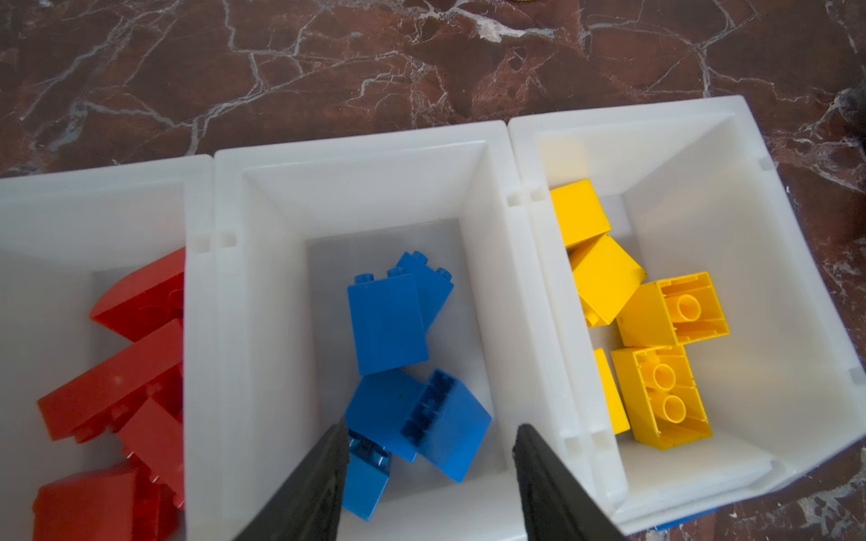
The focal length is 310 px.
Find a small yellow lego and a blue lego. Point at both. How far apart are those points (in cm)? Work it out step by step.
Small yellow lego: pixel (654, 370), depth ≈ 17.0 cm
Blue lego: pixel (383, 301), depth ≈ 14.0 cm
Offset in the image plane ≈ 15.2 cm
Depth offset = 17.0 - 14.0 = 3.0 cm
Total distance = √(offset in the image plane² + depth offset²) = √(15.2² + 3.0²) = 15.5 cm
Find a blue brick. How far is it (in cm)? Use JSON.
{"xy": [389, 391], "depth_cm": 14.6}
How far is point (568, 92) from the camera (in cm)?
23.7
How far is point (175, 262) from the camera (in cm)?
15.4
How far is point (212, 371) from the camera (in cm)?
10.3
